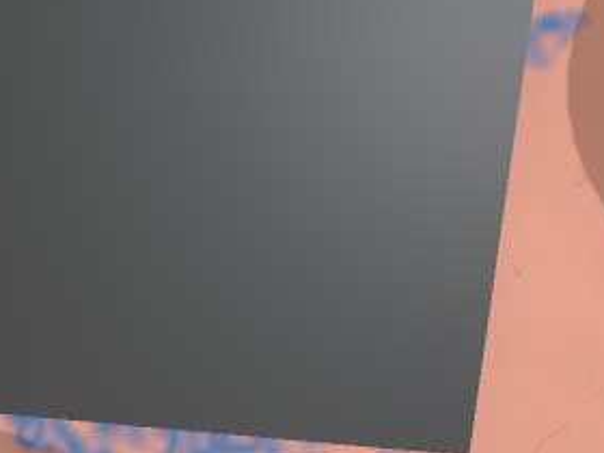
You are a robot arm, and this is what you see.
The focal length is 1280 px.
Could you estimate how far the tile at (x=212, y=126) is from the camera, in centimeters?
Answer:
23.5
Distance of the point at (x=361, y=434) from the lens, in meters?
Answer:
0.245
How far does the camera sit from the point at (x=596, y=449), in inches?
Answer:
10.0
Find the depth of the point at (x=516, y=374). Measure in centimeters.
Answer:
25.1
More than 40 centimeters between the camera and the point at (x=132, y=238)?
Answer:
no
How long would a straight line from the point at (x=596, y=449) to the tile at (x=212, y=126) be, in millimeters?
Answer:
99
